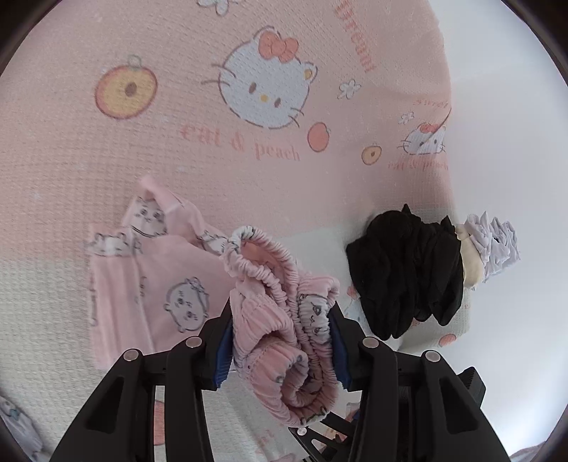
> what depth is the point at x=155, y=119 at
roughly 16.9 cm
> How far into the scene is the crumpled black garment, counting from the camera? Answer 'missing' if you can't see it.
roughly 35.2 cm
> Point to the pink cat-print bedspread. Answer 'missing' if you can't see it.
x=177, y=71
